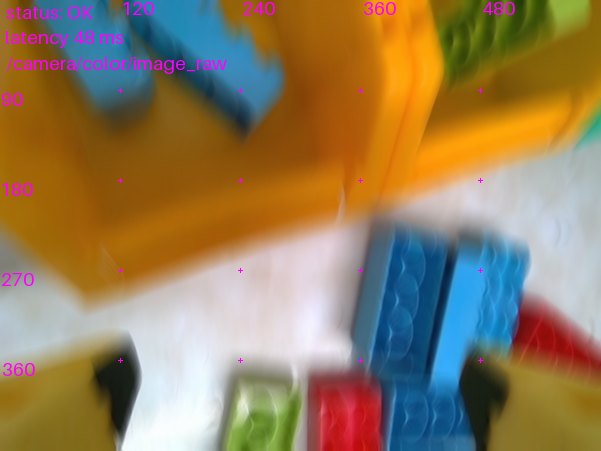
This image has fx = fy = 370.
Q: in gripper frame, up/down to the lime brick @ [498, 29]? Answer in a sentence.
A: The lime brick @ [498, 29] is 8.0 centimetres up.
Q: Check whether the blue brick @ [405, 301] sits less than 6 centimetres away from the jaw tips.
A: No.
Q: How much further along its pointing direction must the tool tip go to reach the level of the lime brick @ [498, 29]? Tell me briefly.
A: Still 11.8 centimetres.
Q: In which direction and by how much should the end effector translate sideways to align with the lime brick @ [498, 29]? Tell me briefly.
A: Probably 9.0 centimetres right.
